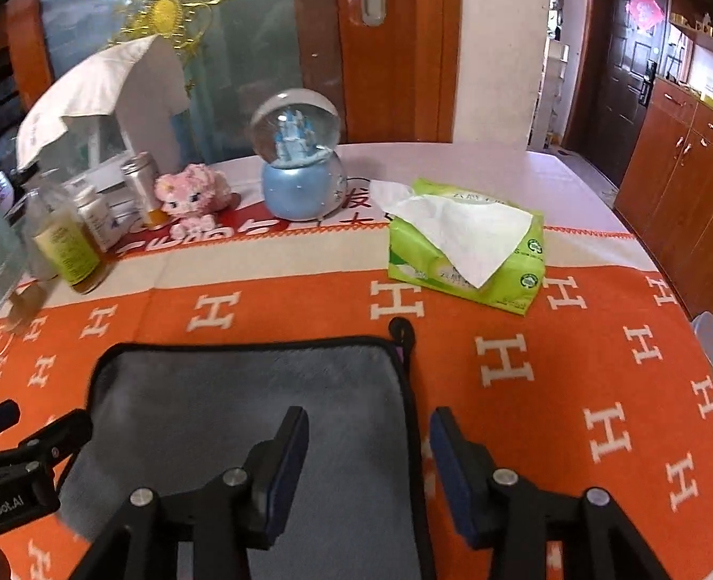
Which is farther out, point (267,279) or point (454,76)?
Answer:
point (454,76)
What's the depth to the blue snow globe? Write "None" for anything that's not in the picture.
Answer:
33.7cm
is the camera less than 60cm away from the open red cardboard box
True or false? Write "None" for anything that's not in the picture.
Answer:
None
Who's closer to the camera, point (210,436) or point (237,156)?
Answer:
point (210,436)
